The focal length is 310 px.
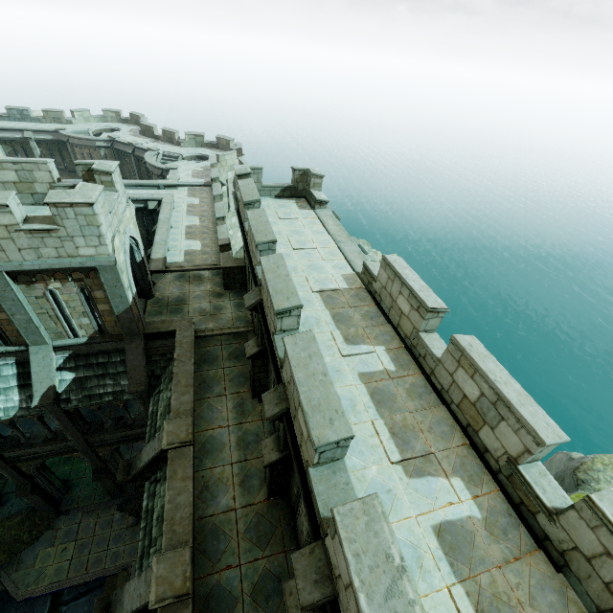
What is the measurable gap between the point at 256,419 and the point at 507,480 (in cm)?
786

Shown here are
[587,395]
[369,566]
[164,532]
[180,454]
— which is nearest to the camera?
[369,566]

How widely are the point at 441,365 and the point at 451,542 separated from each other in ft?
10.5

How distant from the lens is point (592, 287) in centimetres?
7062

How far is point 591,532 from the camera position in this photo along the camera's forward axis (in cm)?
415

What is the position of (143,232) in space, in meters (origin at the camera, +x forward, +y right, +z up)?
(25.69, -13.69, 6.22)

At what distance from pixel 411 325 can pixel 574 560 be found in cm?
475

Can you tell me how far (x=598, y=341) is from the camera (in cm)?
5197

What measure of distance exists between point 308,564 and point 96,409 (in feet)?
42.1

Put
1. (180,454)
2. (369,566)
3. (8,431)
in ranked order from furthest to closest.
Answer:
(8,431), (180,454), (369,566)

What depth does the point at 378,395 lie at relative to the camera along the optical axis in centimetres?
674

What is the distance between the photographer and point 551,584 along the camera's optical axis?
448cm

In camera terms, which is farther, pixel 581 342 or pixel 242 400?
pixel 581 342

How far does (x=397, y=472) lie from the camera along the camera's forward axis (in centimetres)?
552

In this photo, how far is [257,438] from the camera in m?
10.5

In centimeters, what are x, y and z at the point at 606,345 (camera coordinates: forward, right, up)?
(5156, 5052, -653)

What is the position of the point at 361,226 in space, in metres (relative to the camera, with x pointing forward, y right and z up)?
(77.62, 13.95, 20.26)

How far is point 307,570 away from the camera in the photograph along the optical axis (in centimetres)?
436

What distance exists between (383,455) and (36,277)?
11989 mm

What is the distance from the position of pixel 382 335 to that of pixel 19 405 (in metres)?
14.1

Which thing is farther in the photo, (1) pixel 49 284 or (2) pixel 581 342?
(2) pixel 581 342

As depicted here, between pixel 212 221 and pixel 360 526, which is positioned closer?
pixel 360 526

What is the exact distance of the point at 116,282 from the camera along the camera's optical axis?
10.8 meters
